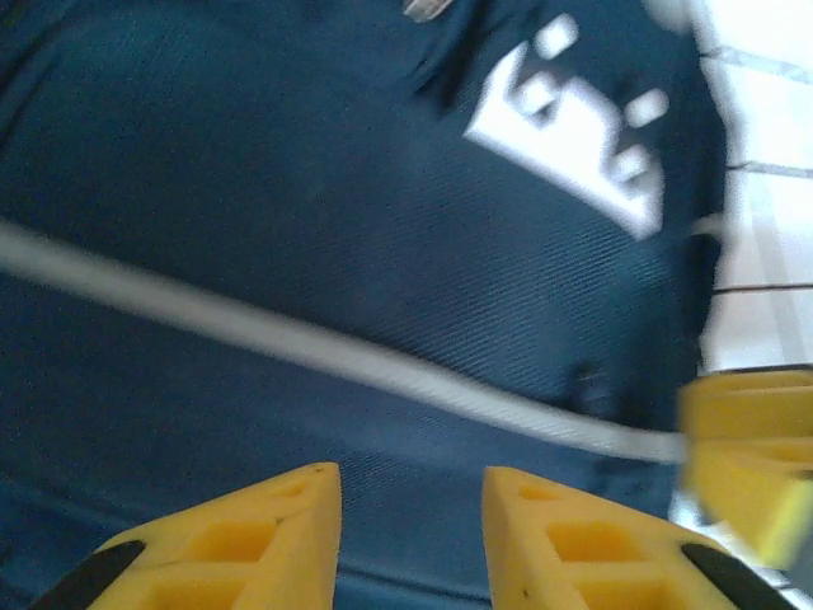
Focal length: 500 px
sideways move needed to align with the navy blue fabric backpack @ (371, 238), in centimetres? left by 1.3 cm
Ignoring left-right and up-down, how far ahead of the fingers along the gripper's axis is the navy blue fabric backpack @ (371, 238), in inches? around 3.9 in
